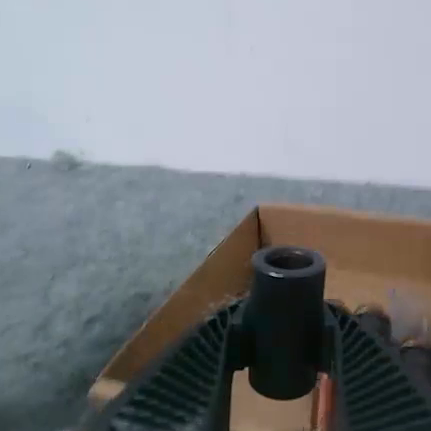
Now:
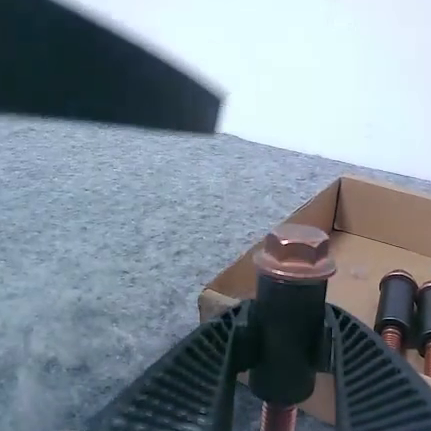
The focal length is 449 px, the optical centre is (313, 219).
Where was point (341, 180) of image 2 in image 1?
[258, 209]
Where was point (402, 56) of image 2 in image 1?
[309, 61]
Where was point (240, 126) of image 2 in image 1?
[157, 155]
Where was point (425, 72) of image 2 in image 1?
[335, 75]
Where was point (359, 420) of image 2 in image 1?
on the gripper
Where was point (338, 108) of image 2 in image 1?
[255, 123]
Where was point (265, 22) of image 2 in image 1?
[161, 44]
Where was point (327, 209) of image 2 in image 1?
[250, 238]
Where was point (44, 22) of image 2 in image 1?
moved
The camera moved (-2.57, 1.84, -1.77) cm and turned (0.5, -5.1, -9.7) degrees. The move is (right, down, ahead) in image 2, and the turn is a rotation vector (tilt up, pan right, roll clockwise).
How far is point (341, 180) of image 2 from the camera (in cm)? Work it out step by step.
Same point in image 1: (258, 209)
Lens distortion: small
Corrected for the turn = (258, 209) rotated by (-0.5, 5.1, 9.7) degrees = (300, 207)
Disparity in x = 300 - 341 = -41 px
Pixels from centre = 300 - 313 = -13 px
Depth = (focal length * move right - pixels from centre * move ahead) / disparity = (449 * (-2.57) - (-13) * (-1.77)) / (-41) = (-1153.93 - 23.01) / (-41) = -1176.94 / (-41) = 28.7 cm
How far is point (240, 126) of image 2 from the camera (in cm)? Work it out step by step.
Same point in image 1: (157, 155)
Lens distortion: small
Corrected for the turn = (157, 155) rotated by (-0.5, 5.1, 9.7) degrees = (213, 139)
Disparity in x = 213 - 240 = -27 px
Pixels from centre = 213 - 313 = -100 px
Depth = (focal length * move right - pixels from centre * move ahead) / disparity = (449 * (-2.57) - (-100) * (-1.77)) / (-27) = (-1153.93 - 177) / (-27) = -1330.93 / (-27) = 49.3 cm
